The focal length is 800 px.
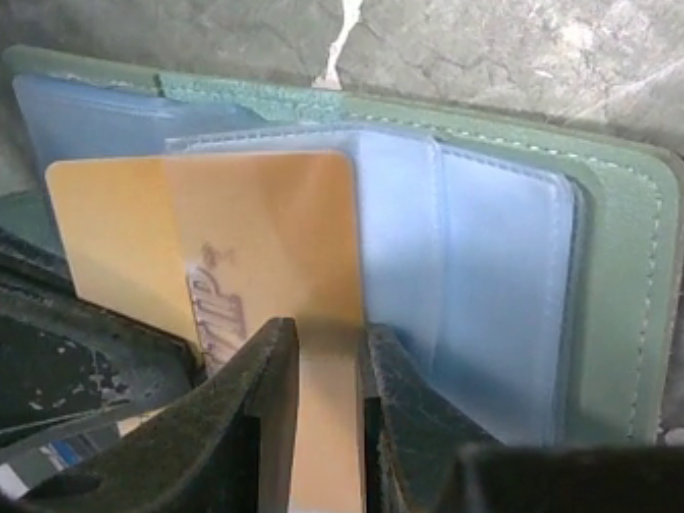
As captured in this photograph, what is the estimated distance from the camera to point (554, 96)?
0.364 ft

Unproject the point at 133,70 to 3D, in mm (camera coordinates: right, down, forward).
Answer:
(-44, -40, 170)

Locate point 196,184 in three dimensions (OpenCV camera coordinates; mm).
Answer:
(-27, -14, 150)

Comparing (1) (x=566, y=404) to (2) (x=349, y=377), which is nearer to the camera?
(1) (x=566, y=404)

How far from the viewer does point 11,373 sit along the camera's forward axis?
152 millimetres

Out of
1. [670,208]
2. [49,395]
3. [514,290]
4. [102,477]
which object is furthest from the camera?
[49,395]

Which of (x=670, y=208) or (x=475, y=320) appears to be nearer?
(x=670, y=208)

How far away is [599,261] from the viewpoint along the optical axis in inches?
4.55

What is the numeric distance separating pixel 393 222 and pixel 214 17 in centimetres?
5.3

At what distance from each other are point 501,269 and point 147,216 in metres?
0.068

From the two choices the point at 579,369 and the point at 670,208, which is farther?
the point at 579,369

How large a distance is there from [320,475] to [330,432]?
13mm

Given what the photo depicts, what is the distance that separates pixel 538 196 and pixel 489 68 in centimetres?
2.0

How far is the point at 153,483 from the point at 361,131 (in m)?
0.073

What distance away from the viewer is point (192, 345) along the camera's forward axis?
0.526 feet

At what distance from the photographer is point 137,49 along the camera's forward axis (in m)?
0.168

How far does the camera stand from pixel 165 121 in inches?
6.22

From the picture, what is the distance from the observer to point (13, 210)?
0.219 meters

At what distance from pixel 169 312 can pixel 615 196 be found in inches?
3.46

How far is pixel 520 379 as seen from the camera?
0.433ft

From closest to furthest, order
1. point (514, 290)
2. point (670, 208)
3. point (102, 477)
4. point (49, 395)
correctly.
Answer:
point (102, 477) → point (670, 208) → point (514, 290) → point (49, 395)

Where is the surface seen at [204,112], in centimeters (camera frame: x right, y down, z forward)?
(-2.6, -2.8, 15.3)

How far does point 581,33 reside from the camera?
0.343 feet
